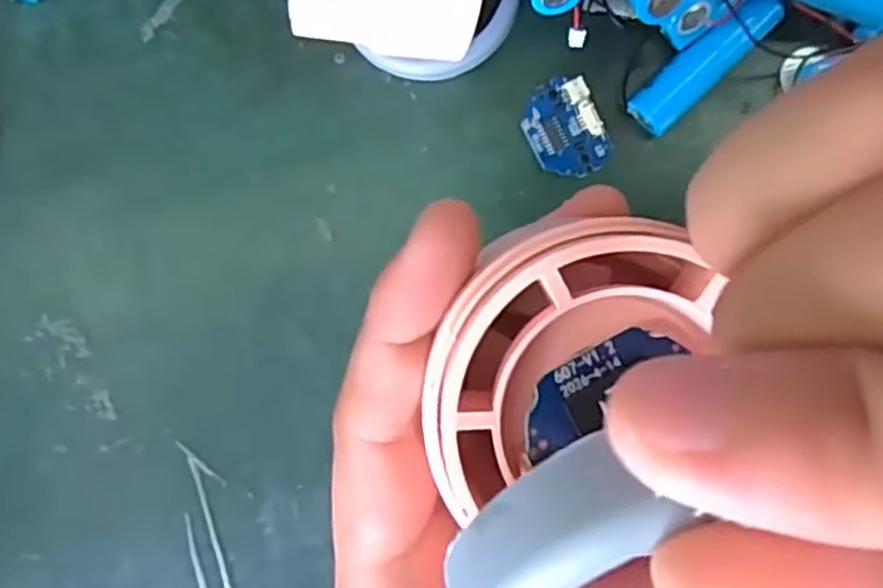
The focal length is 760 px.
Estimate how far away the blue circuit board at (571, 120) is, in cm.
23.3
